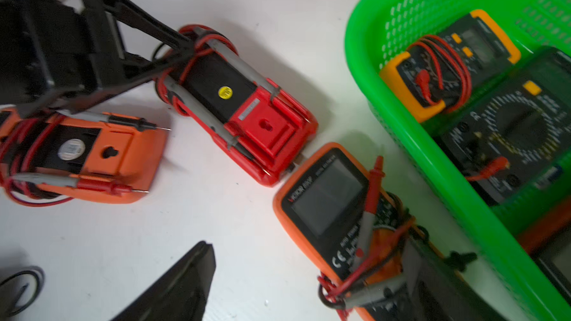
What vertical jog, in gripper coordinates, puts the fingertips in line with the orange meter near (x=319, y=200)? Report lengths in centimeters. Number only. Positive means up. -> -3.9
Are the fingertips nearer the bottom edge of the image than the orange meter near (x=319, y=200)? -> yep
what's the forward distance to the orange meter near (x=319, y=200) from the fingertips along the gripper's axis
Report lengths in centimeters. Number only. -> 7.0
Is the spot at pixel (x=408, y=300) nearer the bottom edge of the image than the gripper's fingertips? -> yep
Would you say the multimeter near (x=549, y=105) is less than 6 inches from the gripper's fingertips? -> nope
